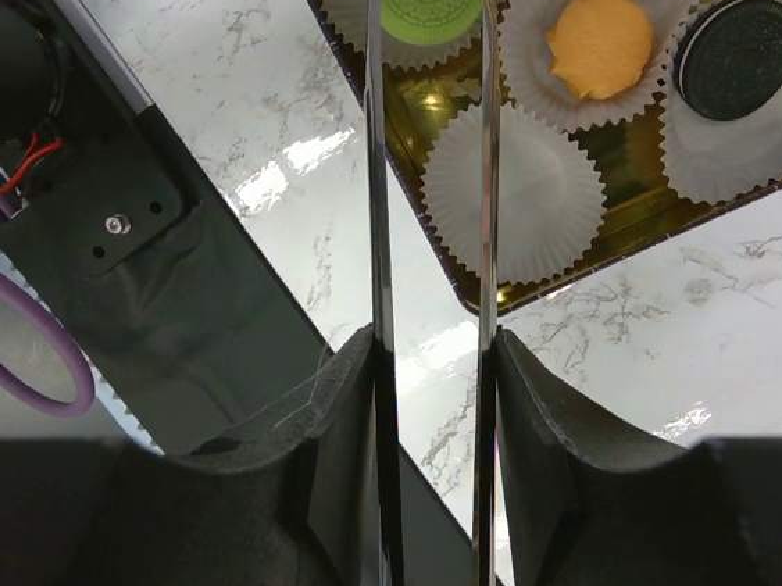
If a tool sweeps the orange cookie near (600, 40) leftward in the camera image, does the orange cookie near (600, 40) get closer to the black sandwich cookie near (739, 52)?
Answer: No.
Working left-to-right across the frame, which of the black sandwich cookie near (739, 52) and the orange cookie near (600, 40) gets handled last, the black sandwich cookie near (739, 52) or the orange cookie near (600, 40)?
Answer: The black sandwich cookie.
